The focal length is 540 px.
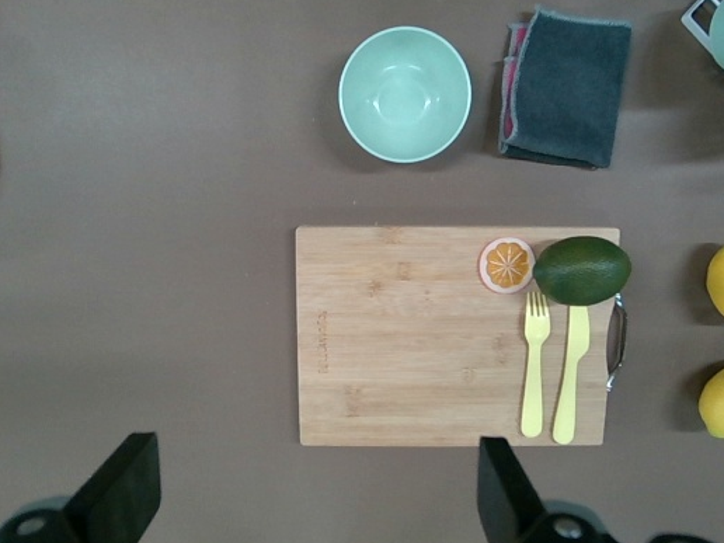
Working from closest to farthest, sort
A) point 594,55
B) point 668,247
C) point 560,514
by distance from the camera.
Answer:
1. point 560,514
2. point 594,55
3. point 668,247

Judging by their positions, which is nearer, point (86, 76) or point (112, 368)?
point (86, 76)

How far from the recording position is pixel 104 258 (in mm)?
572

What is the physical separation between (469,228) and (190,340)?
0.319 metres

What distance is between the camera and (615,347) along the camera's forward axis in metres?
0.577

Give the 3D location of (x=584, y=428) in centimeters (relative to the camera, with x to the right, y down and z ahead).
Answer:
(23.9, 16.9, 58.8)

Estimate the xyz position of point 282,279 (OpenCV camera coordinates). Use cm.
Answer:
(-8.4, 0.9, 57.4)

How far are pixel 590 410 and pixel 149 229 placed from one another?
505 mm

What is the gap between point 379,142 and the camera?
52.2cm

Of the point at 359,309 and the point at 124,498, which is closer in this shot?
the point at 124,498

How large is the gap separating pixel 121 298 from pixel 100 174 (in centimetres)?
13.2

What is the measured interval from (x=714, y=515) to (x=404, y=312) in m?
0.430

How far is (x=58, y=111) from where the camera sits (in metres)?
0.544

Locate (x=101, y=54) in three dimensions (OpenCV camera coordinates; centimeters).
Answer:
(-26.2, -21.9, 53.3)

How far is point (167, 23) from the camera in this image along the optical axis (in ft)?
1.729

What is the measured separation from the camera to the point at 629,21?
52.3 cm

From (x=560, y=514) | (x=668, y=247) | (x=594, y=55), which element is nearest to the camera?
(x=560, y=514)

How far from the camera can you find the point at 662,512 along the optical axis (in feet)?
2.037

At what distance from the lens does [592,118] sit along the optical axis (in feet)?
1.708

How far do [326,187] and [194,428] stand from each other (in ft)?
1.000

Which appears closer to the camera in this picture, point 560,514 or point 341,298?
point 560,514

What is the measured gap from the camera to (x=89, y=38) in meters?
0.530

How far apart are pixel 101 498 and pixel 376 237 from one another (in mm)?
447
